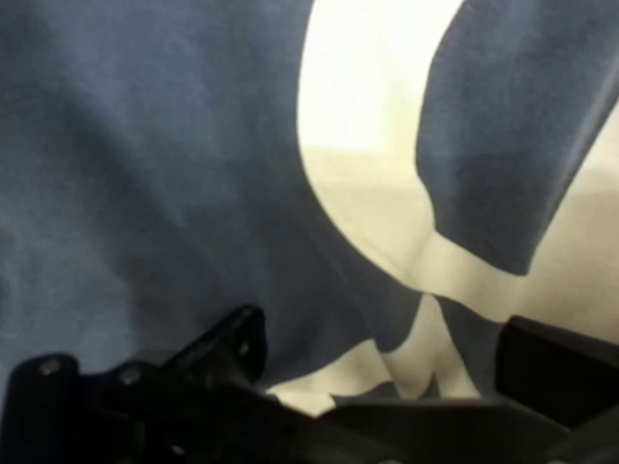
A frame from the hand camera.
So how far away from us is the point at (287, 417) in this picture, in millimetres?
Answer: 84 millimetres
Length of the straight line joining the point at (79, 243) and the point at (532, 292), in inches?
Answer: 5.1 inches
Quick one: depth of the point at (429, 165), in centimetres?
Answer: 12.7 centimetres
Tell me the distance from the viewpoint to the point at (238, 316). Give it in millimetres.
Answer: 132 millimetres
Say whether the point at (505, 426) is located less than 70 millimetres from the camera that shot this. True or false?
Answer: False
